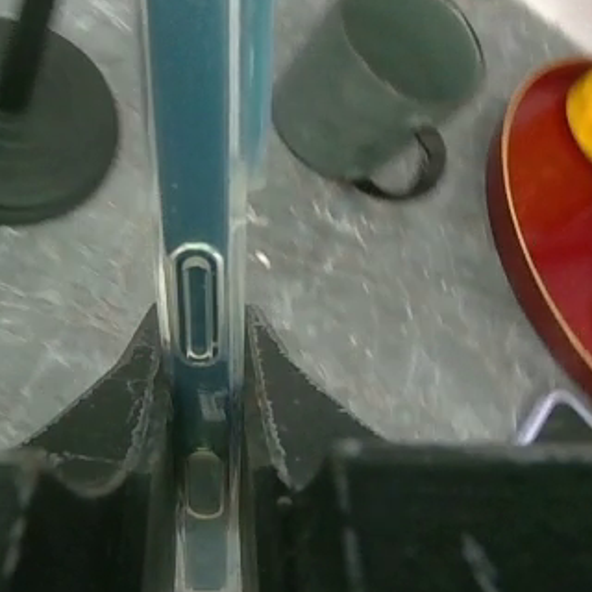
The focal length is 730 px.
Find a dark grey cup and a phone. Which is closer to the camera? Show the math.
Dark grey cup: pixel (346, 76), depth ≈ 35.7 cm
Phone: pixel (561, 420), depth ≈ 40.0 cm
Depths: 35.7 < 40.0
Answer: dark grey cup
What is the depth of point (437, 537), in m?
0.03
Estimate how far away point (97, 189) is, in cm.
35.4
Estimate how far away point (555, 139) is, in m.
0.52
